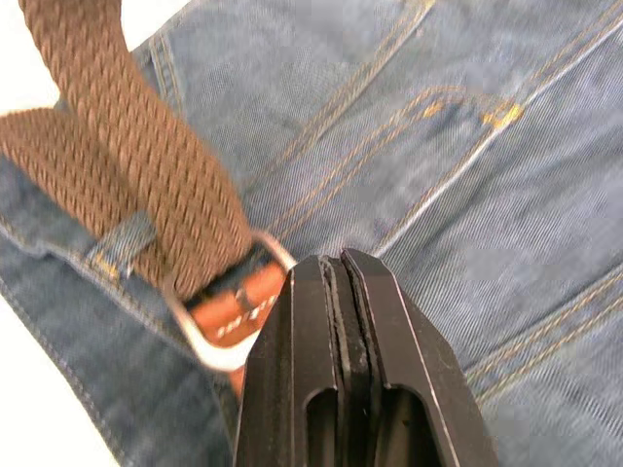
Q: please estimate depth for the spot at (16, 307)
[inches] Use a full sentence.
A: The estimated depth of the spot at (16, 307) from the camera is 6.4 inches.
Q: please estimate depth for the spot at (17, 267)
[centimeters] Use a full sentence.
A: The spot at (17, 267) is at a depth of 17.2 centimeters.
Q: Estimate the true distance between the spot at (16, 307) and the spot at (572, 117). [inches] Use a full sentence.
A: The estimated distance from the spot at (572, 117) to the spot at (16, 307) is 10.3 inches.
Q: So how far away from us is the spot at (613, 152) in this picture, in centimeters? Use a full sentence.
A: The estimated depth of the spot at (613, 152) from the camera is 16.1 centimeters.
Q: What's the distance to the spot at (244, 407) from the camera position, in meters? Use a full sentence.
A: The distance between the lens and the spot at (244, 407) is 0.056 meters.
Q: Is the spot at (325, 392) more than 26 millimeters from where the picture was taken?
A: yes
